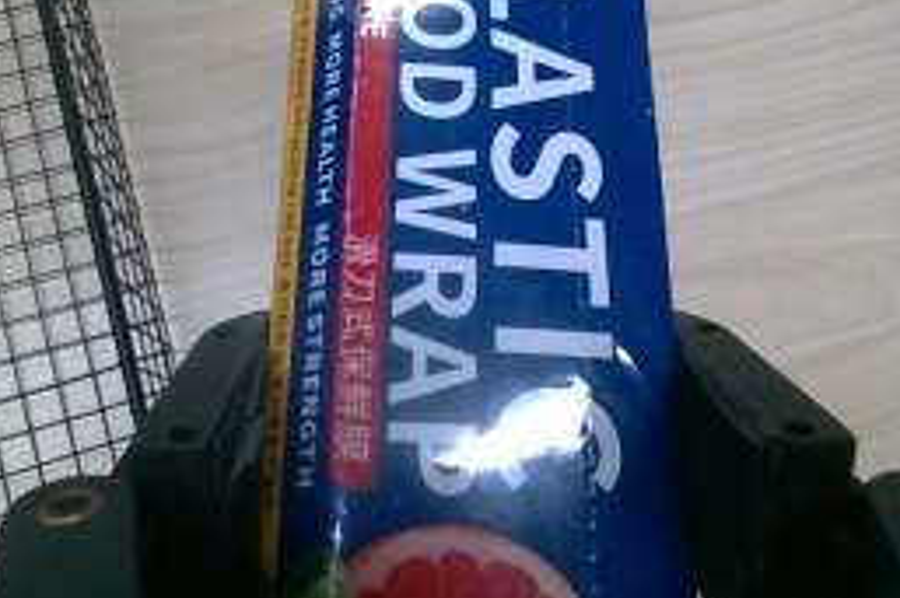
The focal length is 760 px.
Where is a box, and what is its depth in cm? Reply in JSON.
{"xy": [474, 519], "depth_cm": 7.6}
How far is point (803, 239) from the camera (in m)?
0.292
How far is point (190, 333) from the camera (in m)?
0.274
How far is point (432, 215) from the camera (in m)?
0.087
